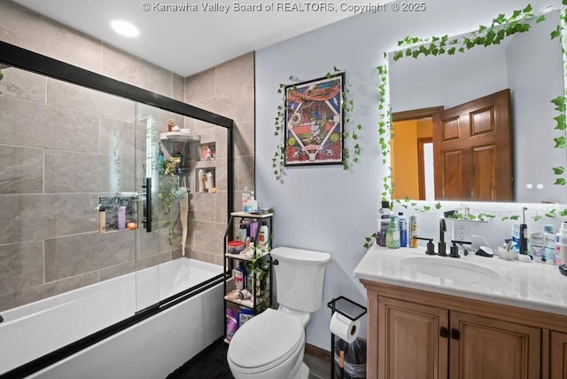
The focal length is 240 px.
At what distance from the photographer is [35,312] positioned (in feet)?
5.44

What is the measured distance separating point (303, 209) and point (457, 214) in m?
1.01

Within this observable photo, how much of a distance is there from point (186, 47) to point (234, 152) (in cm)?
100

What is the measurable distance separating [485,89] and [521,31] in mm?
309

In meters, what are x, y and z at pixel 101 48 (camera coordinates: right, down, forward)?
(-1.52, -1.18, 2.01)

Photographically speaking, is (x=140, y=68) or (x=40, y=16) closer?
(x=40, y=16)

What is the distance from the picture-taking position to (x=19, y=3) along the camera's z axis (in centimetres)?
160

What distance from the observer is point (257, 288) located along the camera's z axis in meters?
1.90

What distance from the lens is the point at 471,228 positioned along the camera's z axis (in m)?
1.40

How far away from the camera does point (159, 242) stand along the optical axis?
2135mm

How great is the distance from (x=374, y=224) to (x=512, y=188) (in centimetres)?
75

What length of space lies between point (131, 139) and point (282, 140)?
4.25 ft

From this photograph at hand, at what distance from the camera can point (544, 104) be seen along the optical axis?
1.24 meters

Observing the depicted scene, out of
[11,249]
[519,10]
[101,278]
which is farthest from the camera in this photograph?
[101,278]

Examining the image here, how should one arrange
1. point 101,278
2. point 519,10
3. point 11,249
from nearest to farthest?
1. point 519,10
2. point 11,249
3. point 101,278

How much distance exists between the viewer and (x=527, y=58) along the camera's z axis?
1.29 metres

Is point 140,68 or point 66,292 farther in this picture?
point 140,68

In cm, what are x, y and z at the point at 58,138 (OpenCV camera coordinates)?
(-168, -38, 180)

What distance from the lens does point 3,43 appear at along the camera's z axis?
1.04 meters

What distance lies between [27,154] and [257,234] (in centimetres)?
170

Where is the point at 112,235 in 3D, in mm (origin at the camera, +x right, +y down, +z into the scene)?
(-1483, 399, 2088)

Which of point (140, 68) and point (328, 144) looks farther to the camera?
point (140, 68)

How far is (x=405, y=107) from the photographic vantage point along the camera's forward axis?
1582 mm
